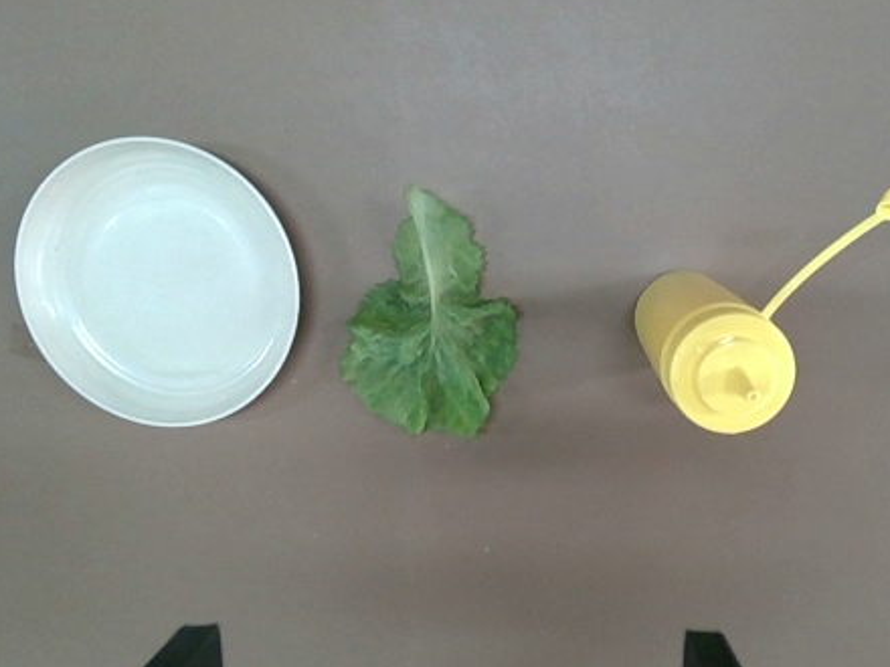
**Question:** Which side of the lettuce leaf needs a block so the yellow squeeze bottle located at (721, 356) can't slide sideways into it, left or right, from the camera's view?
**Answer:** right

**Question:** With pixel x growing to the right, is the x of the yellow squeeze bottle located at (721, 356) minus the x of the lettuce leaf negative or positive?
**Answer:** positive

